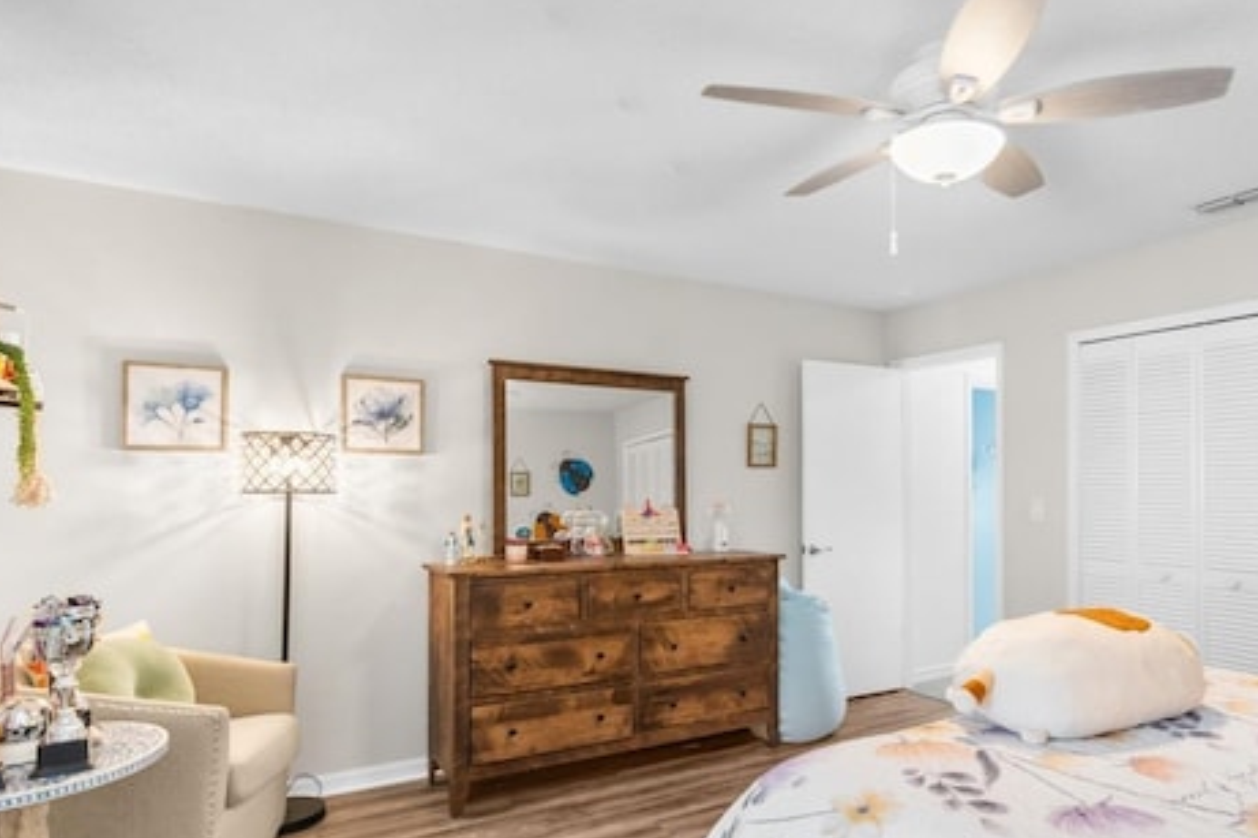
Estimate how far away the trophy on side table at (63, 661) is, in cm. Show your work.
Opposite edges: (66, 595), (66, 742)
Physical span ≈ 35.5 cm
Apparent span = 742 - 595 = 147 px
Focal length ≈ 810 px
Distance from the camera = focal length * physical span / apparent span = 810 * 35.5 / 147 = 195.6 cm
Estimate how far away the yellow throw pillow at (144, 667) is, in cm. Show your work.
Opposite edges: (79, 673), (194, 684)
Physical span ≈ 37.4 cm
Apparent span = sqrt((194 - 79)^2 + (684 - 673)^2) = 116 px
Distance from the camera = focal length * physical span / apparent span = 810 * 37.4 / 116 = 261.2 cm
